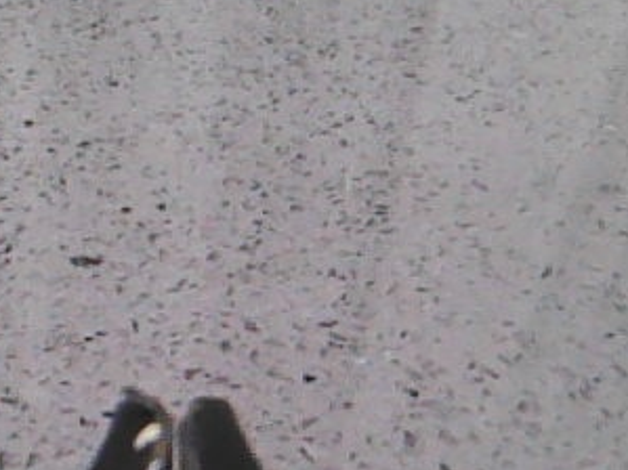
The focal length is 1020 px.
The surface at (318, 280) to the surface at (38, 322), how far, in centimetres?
About 5.5cm
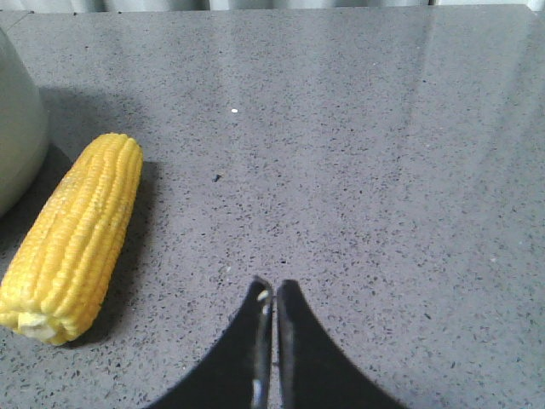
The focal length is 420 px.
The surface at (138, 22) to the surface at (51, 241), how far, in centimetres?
About 42.9cm
